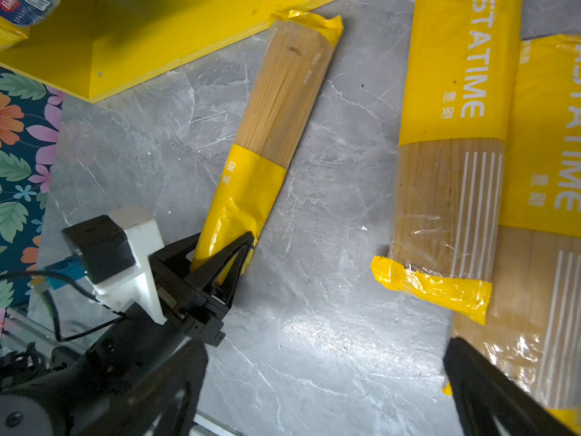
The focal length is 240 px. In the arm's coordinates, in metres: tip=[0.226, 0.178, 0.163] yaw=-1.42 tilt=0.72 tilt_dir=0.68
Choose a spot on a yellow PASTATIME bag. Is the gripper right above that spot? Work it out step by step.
Yellow PASTATIME bag: pixel (251, 182)
Going straight down, the gripper lands at: (387, 289)
Error right in the image ≈ -0.132 m
Error up in the image ≈ 0.103 m
Image right, in the arm's axes = (cos(yaw), sin(yaw)) = (cos(-1.42), sin(-1.42)) = (0.150, -0.989)
Image up, in the arm's axes = (-sin(yaw), cos(yaw)) = (0.989, 0.150)
Move = error right · image right + error up · image up = -0.132 · (0.150, -0.989) + 0.103 · (0.989, 0.150) = (0.082, 0.146) m
Goal = tip + move = (0.226, 0.178) + (0.082, 0.146) = (0.308, 0.324) m
Distance to move = √(0.082² + 0.146²) = 0.167 m
Lined up (within 0.02 m)? 0.167 ≥ 0.02, so no
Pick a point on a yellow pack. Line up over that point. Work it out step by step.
Yellow pack: pixel (464, 44)
Going straight down, the gripper lands at: (387, 289)
Error right in the image ≈ 0.075 m
Error up in the image ≈ 0.189 m
Image right, in the arm's axes = (cos(yaw), sin(yaw)) = (cos(-1.42), sin(-1.42)) = (0.150, -0.989)
Image up, in the arm's axes = (-sin(yaw), cos(yaw)) = (0.989, 0.150)
Move = error right · image right + error up · image up = 0.075 · (0.150, -0.989) + 0.189 · (0.989, 0.150) = (0.198, -0.046) m
Goal = tip + move = (0.226, 0.178) + (0.198, -0.046) = (0.424, 0.132) m
Distance to move = √(0.198² + (-0.046)²) = 0.203 m
Already lined up (within 0.02 m)? 0.203 ≥ 0.02, so no
